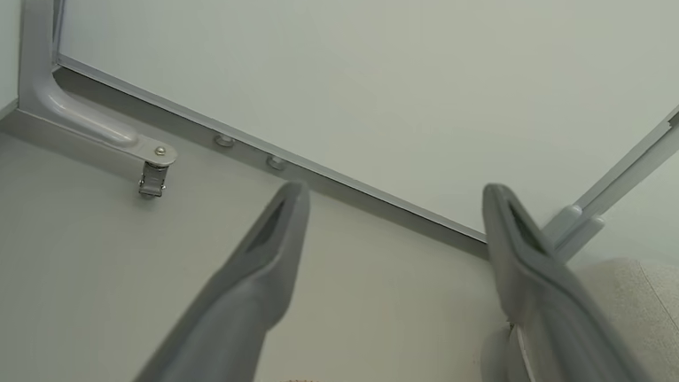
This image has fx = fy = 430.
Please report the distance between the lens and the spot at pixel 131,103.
855 mm.

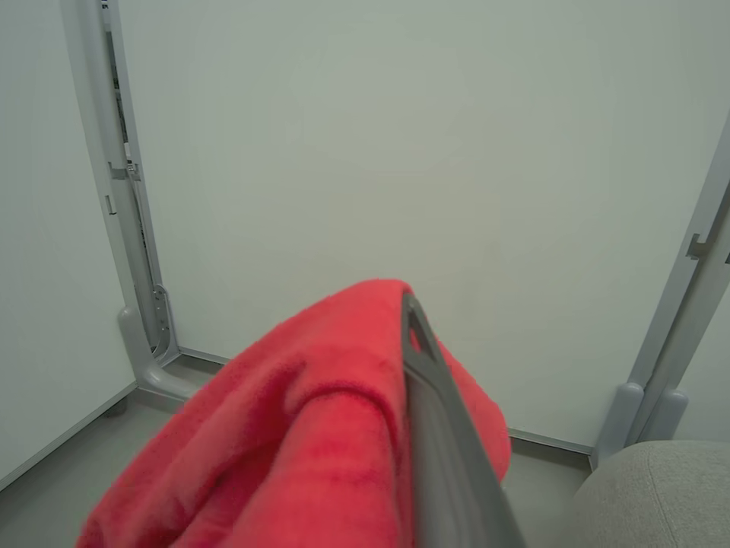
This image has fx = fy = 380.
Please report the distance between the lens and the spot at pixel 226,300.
869 mm.

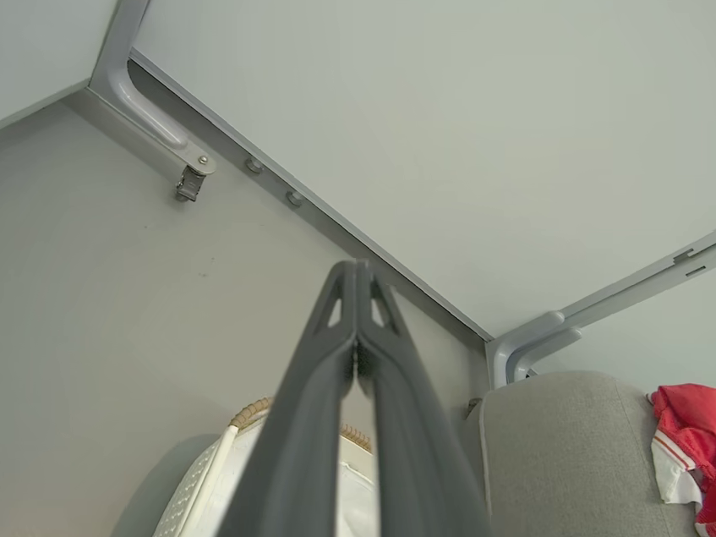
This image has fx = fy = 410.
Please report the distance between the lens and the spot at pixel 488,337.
1021 mm.

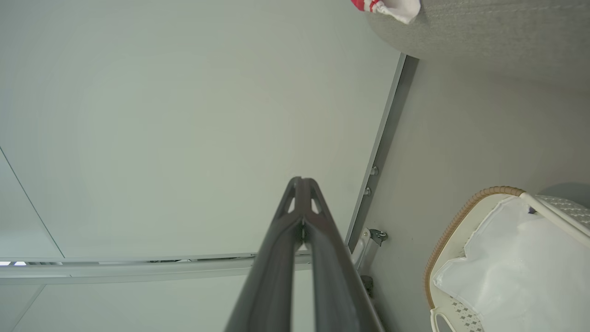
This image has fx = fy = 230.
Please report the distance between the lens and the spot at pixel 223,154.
739 mm.

